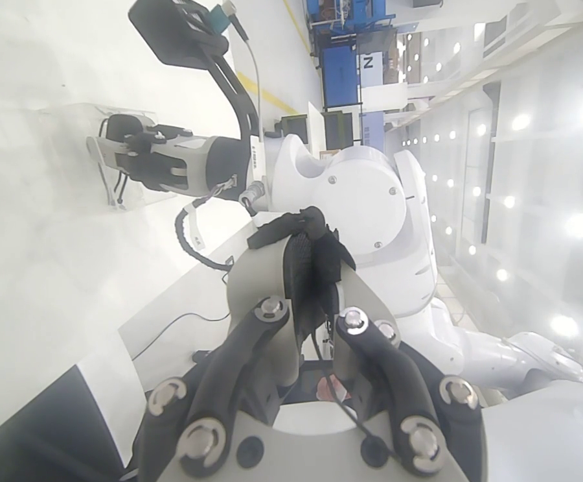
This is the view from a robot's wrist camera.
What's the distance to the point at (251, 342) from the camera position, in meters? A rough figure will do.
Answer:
Roughly 0.09 meters from the viewpoint.
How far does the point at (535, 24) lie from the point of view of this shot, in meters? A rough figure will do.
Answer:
3.98 meters from the camera.
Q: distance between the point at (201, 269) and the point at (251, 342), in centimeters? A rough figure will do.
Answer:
About 168 centimeters apart.
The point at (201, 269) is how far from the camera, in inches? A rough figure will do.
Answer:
66 inches, roughly.
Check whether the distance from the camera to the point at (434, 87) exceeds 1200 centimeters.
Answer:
No
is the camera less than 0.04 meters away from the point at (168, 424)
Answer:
No
